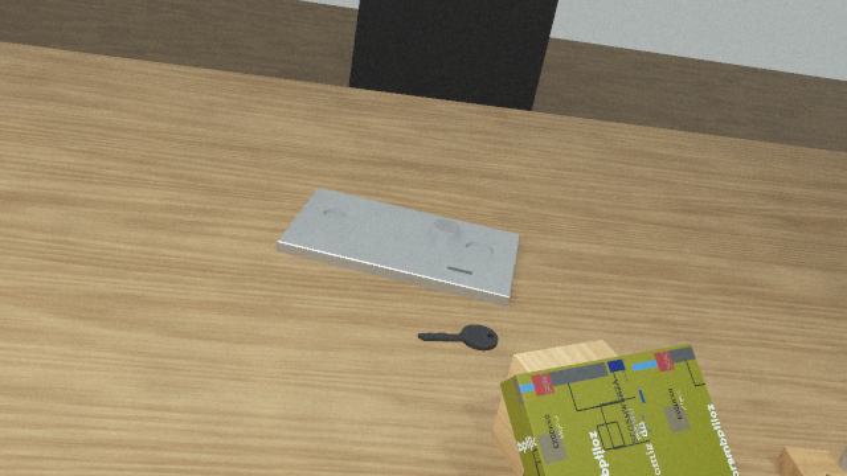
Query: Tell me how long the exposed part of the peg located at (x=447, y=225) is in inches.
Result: 0.3 in
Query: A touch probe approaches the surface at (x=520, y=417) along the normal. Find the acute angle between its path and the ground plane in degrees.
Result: 1°
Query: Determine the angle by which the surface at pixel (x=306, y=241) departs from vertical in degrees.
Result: 88°
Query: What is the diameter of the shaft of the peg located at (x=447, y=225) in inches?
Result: 0.8 in
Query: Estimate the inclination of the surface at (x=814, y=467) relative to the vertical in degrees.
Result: 90°
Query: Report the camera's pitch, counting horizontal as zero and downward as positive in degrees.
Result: 28°
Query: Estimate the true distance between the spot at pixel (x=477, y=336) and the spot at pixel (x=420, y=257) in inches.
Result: 3.5 in
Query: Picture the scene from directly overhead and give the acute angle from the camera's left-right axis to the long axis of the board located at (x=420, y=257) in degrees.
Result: 10°
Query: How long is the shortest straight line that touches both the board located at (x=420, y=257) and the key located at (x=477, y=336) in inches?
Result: 1.3 in
